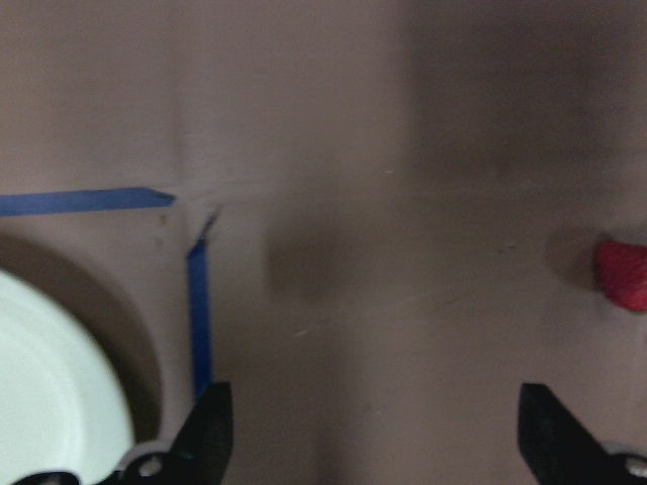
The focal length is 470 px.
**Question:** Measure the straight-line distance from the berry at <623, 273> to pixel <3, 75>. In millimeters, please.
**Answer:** Approximately 287 mm.

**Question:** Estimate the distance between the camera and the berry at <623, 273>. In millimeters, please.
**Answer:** Approximately 225 mm.

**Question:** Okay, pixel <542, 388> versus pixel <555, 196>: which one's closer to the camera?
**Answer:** Pixel <542, 388>.

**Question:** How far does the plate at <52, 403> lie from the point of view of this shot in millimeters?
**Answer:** Approximately 212 mm.

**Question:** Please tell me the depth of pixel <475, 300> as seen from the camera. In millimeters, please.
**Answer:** Approximately 228 mm.

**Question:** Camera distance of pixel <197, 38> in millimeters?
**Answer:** Approximately 194 mm.

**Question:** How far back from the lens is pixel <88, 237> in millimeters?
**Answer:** Approximately 204 mm.

